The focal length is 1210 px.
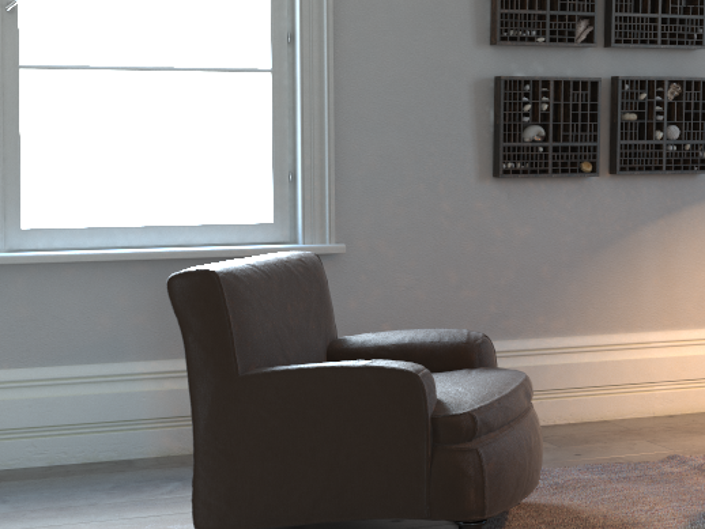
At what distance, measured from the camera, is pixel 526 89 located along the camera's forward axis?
496cm

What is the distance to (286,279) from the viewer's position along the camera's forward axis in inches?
146

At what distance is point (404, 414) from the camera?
3.19 metres

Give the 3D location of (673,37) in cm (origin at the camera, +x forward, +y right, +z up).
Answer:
(524, 137, 98)

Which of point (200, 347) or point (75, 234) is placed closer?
point (200, 347)

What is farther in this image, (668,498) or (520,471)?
(668,498)

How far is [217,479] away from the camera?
3.39 meters

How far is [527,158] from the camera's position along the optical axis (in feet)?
16.4

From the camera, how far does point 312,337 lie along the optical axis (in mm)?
3807

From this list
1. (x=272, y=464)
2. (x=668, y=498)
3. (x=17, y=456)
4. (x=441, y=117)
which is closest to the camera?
(x=272, y=464)

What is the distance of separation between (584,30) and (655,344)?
4.52ft

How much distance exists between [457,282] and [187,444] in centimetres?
128

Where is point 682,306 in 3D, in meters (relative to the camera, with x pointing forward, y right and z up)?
(5.38, 1.43, -0.18)

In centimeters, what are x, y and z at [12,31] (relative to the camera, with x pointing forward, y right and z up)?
(429, -124, 85)

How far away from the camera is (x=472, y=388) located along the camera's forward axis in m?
3.42

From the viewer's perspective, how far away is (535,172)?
503cm

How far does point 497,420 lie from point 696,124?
251cm

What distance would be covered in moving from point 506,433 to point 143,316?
1.70 meters

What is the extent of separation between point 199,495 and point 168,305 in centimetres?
126

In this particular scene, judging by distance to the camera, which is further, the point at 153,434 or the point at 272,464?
the point at 153,434

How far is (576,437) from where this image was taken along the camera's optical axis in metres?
4.90

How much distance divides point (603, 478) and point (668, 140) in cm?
172

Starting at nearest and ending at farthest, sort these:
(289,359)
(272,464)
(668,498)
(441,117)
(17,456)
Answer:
1. (272,464)
2. (289,359)
3. (668,498)
4. (17,456)
5. (441,117)
